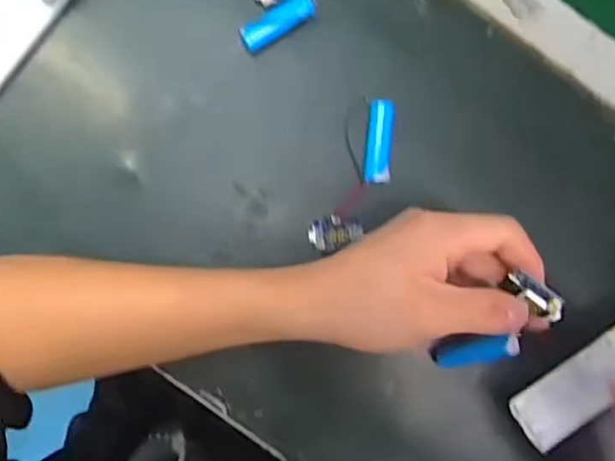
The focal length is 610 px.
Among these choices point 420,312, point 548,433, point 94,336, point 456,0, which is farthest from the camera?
point 456,0

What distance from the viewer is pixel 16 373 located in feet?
1.011

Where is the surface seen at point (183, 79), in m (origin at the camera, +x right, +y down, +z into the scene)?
(-0.082, -0.101, 0.405)

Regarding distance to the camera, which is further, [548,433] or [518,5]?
[518,5]

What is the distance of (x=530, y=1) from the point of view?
0.392m

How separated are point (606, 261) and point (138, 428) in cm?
34.8

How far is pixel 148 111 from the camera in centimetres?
40.6

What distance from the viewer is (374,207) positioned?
376 mm

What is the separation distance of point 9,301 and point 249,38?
200 millimetres

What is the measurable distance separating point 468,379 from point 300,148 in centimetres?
18.7

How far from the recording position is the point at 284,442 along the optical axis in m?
0.383

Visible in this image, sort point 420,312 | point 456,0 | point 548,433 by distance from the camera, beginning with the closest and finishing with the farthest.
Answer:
point 420,312, point 548,433, point 456,0

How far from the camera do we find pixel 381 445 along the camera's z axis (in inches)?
15.25

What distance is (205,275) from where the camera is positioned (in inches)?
12.90

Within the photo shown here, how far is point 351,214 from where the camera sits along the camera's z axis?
378 millimetres

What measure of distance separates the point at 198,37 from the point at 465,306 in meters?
0.248

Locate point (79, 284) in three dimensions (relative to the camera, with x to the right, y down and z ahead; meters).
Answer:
(-0.118, 0.028, 0.318)

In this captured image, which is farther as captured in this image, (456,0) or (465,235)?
(456,0)

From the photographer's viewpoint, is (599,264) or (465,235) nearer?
(465,235)

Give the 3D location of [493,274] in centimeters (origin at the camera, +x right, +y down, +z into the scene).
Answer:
(9.9, 2.3, 32.2)

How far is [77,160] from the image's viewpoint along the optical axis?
0.400 metres

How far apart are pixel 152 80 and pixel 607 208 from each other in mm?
311

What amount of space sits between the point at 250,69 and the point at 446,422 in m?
0.265
